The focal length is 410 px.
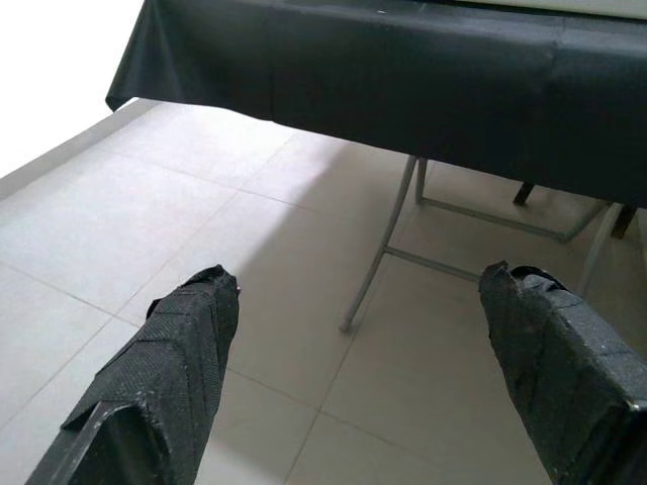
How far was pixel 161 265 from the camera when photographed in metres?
1.097

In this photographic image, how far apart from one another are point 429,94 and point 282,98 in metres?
0.133

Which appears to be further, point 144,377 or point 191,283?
point 191,283

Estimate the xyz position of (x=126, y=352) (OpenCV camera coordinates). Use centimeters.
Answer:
(-3.3, 1.9, 6.7)

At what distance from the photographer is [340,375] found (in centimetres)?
87.4

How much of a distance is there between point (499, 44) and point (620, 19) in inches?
4.07

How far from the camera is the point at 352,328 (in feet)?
3.118

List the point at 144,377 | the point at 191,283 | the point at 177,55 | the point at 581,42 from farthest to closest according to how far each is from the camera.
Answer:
the point at 177,55
the point at 581,42
the point at 191,283
the point at 144,377

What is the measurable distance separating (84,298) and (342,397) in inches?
27.22

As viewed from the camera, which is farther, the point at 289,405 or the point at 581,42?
the point at 289,405

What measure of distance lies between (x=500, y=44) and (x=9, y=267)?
1295mm

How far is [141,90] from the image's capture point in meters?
0.415

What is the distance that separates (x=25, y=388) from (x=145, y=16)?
85.1 centimetres

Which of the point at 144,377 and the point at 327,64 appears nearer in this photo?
the point at 144,377

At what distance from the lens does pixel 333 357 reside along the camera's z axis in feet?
2.960

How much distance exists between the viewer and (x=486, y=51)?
28.7cm

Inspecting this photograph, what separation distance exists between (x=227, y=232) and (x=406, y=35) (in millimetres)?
952

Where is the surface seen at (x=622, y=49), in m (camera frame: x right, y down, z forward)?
(0.196, -0.125, 0.269)

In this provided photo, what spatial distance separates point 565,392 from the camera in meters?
0.070

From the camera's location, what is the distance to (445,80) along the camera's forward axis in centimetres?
30.3

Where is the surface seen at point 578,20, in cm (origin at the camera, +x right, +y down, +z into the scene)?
(18.9, -16.3, 30.3)

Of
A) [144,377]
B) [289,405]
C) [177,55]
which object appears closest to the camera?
[144,377]

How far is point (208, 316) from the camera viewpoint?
84mm
